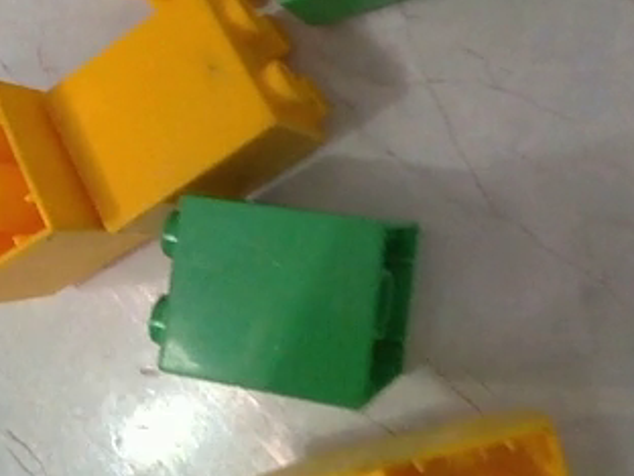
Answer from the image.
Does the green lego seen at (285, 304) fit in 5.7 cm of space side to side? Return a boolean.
True
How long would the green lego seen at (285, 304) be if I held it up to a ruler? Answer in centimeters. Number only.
4.6
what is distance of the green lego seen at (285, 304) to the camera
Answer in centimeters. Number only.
13.7
